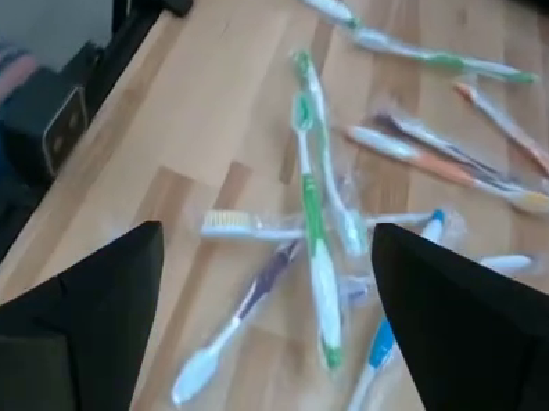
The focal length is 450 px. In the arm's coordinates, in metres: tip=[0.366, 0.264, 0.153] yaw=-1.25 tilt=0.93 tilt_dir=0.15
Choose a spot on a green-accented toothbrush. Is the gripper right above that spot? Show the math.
Green-accented toothbrush: pixel (323, 277)
Spot straight below the gripper: (177, 351)
Gap right in the image ≈ 0.078 m
Gap up in the image ≈ 0.039 m
Image right, in the arm's axes = (cos(yaw), sin(yaw)) = (cos(-1.25), sin(-1.25)) = (0.315, -0.949)
Image up, in the arm's axes = (-sin(yaw), cos(yaw)) = (0.949, 0.315)
Move = gap right × image right + gap up × image up = 0.078 × (0.315, -0.949) + 0.039 × (0.949, 0.315) = (0.062, -0.062) m
New position = tip + move = (0.366, 0.264) + (0.062, -0.062) = (0.428, 0.202) m
Length of the move = √(0.062² + (-0.062)²) = 0.088 m
Lined up (within 0.02 m)? 0.088 ≥ 0.02, so no
